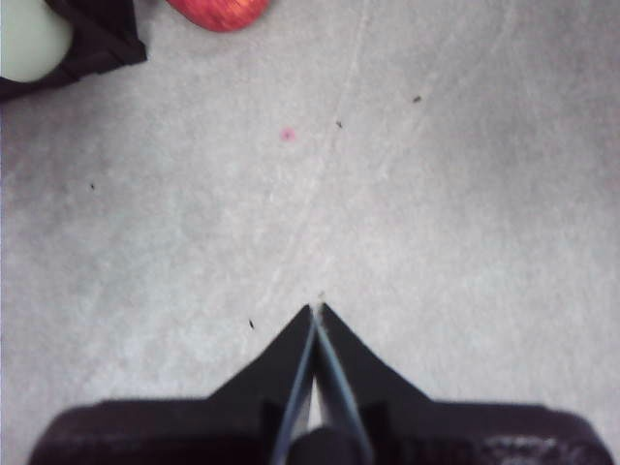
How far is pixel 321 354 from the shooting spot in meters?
0.110

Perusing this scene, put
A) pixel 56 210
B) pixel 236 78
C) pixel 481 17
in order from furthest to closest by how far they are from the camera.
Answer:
pixel 56 210, pixel 236 78, pixel 481 17

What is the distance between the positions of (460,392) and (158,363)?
8.25 inches

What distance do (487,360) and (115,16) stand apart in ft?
1.115

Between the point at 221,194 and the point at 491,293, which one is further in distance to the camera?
the point at 221,194

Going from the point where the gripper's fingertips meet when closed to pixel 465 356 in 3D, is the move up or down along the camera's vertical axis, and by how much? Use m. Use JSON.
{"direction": "down", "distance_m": 0.051}

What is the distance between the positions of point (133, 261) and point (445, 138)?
0.240 m

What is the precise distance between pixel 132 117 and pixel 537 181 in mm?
290

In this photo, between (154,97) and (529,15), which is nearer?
(529,15)

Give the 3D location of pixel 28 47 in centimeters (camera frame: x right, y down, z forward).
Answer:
(-17.1, -10.8, 25.7)

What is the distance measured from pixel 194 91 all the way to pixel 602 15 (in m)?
0.272

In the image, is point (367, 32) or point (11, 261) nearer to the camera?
point (367, 32)

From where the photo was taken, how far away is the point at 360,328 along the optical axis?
28.7 centimetres

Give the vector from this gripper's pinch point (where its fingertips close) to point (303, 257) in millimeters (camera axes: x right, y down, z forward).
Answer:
(-10, -8, 165)

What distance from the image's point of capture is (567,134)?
0.866ft

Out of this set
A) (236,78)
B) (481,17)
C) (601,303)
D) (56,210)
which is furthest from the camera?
(56,210)

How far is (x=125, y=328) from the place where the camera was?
1.072ft

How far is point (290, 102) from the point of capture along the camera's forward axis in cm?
30.7

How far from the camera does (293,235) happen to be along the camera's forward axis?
301 mm

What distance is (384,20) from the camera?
11.59 inches

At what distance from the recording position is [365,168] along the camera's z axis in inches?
11.50

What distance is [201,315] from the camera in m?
0.314

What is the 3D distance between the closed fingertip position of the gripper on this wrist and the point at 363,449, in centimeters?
6.4

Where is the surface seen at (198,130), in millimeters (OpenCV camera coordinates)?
(-88, -75, 323)

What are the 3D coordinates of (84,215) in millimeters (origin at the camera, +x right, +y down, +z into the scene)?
(-181, -12, 341)

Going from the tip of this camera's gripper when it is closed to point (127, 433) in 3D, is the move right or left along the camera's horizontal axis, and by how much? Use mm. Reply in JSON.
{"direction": "left", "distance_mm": 23}

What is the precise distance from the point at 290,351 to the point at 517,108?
0.240 meters
